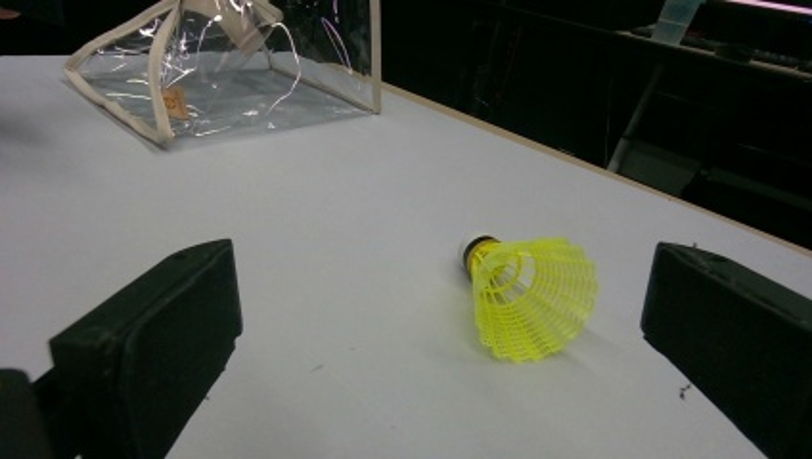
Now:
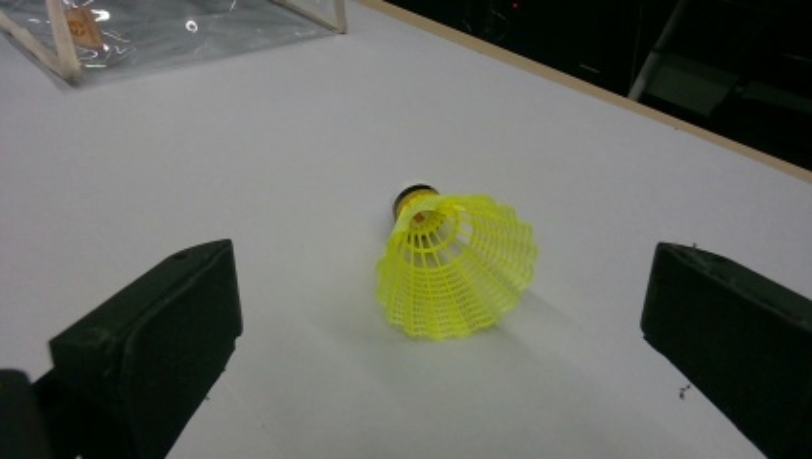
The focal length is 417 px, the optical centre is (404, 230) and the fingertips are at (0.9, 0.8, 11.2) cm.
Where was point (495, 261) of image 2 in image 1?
[557, 297]
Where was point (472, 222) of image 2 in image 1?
[535, 266]
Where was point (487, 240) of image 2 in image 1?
[549, 280]
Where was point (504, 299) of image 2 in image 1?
[568, 328]
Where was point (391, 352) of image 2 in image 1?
[482, 371]
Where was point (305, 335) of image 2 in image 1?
[409, 357]
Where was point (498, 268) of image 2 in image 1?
[561, 303]
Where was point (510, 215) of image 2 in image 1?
[578, 255]
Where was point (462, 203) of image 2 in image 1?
[529, 249]
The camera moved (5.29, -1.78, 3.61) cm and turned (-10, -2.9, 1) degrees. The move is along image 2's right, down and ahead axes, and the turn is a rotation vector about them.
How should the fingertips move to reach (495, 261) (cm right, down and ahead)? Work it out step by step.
Match in image 1: (557, 297)
Lens distortion: small
Corrected for the turn = (557, 297) rotated by (10, 2.9, -1) degrees = (580, 221)
Disparity in x = 580 - 495 = 85 px
Pixels from centre = 580 - 404 = 176 px
Depth = (focal length · move right - pixels from centre · move ahead) / disparity = (417 · 5.29 - 176 · 3.61) / 85 = (2205.93 - 635.36) / 85 = 1570.57 / 85 = 18.5 cm
Right of the camera = (x - centre x) · depth / focal length = (495 - 404) · 18.5 / 417 = 4.0 cm
Down from the camera = (y - centre y) · depth / focal length = (261 - 230) · 18.5 / 417 = 1.4 cm
Offset = (right, down, depth) - fingertips = (4.0, 1.4, 18.5) - (0.9, 0.8, 11.2) = (3.1, 0.6, 7.3) cm
Would closing now pinch that exact spot? no
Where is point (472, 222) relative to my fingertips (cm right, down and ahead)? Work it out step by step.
Match in image 1: (535, 266)
Lens distortion: small
Corrected for the turn = (535, 266) rotated by (10, 2.9, -1) degrees = (559, 190)
Disparity in x = 559 - 472 = 87 px
Pixels from centre = 559 - 404 = 155 px
Depth = (focal length · move right - pixels from centre · move ahead) / disparity = (417 · 5.29 - 155 · 3.61) / 87 = (2205.93 - 559.55) / 87 = 1646.38 / 87 = 18.9 cm
Right of the camera = (x - centre x) · depth / focal length = (472 - 404) · 18.9 / 417 = 3.1 cm
Down from the camera = (y - centre y) · depth / focal length = (222 - 230) · 18.9 / 417 = -0.4 cm
Offset = (right, down, depth) - fingertips = (3.1, -0.4, 18.9) - (0.9, 0.8, 11.2) = (2.2, -1.2, 7.7) cm
Would closing now pinch that exact spot? no
